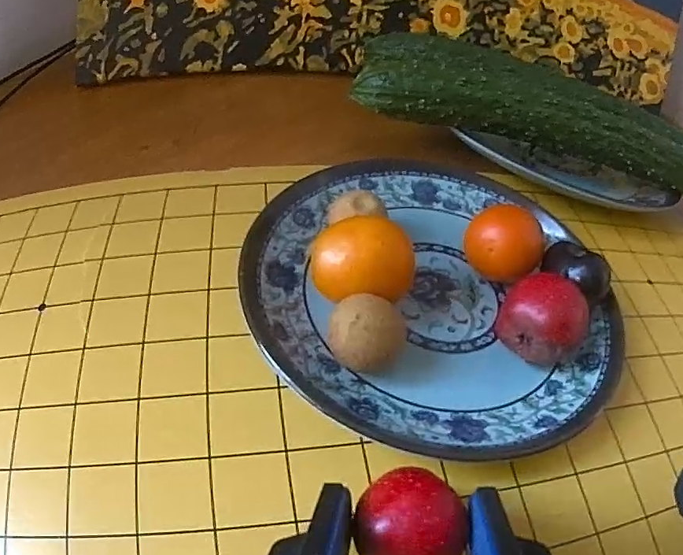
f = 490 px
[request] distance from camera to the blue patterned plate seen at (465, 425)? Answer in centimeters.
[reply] Its depth is about 14.3 cm.
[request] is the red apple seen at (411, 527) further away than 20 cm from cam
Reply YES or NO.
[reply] NO
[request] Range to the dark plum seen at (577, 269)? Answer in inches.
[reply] Close to 6.6 in.
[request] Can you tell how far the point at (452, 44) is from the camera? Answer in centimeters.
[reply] The depth is 26.5 cm.
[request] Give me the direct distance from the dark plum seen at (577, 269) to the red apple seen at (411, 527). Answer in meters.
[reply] 0.119 m
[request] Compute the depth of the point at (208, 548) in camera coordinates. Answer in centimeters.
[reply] Around 11.6 cm.
